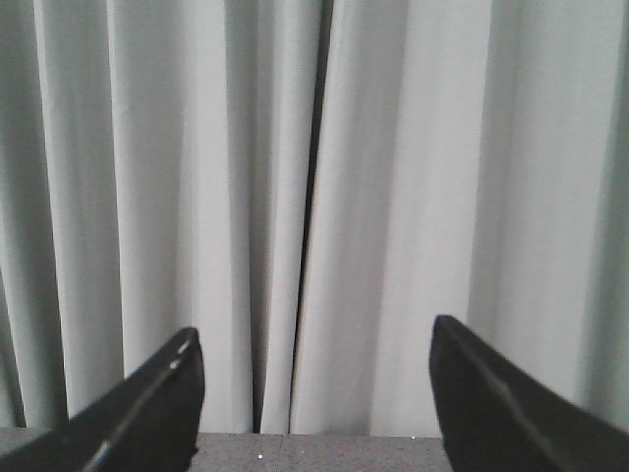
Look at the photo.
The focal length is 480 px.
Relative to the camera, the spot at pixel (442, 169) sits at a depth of 638 millimetres.
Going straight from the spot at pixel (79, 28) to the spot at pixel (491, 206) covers 578 millimetres.
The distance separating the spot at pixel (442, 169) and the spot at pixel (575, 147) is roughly 168 millimetres.
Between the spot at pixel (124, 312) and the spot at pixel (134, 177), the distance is 184 millimetres.
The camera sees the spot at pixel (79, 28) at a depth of 611 millimetres.
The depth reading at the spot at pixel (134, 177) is 635 millimetres.
